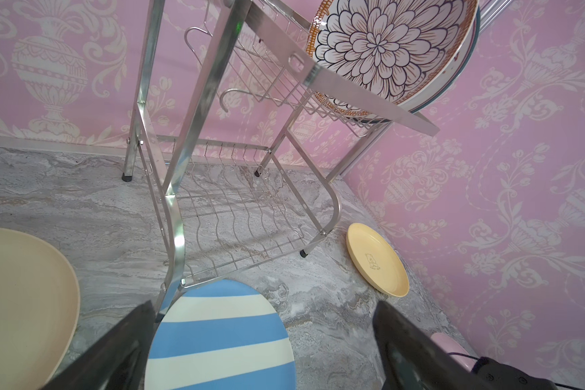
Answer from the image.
Measure the gap from the fingertips to the dish rack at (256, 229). Approximately 39.5 centimeters
What's the left/right, up/down, in/out move that gets the jaws onto the black-white petal-patterned plate at (388, 34)? Right 17.5 centimeters, up 12.0 centimeters, forward 29.7 centimeters
What left-right and up-down translation of the end effector aligns it with the striped plate at (220, 344), leaving depth alone? Left 5.7 centimeters, down 23.4 centimeters
How far forward along the approach axis does the striped plate at (220, 344) sit relative to the gripper's fingertips? Approximately 12.4 centimeters
